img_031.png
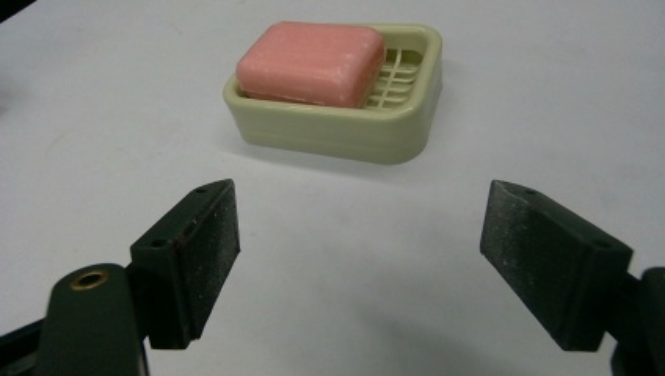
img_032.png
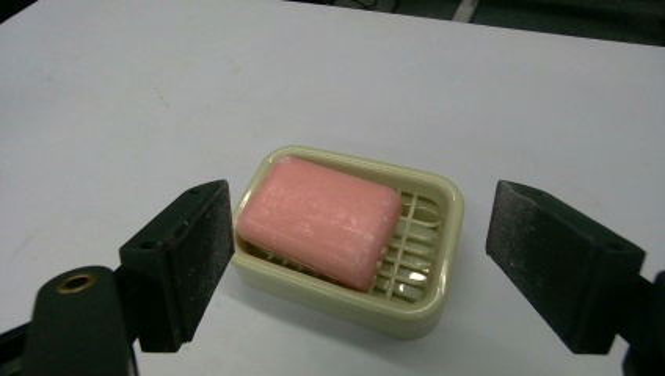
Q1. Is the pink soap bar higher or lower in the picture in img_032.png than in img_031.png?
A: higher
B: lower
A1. B

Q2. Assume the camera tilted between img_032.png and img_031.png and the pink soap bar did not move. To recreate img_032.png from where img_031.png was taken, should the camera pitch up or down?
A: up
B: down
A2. A

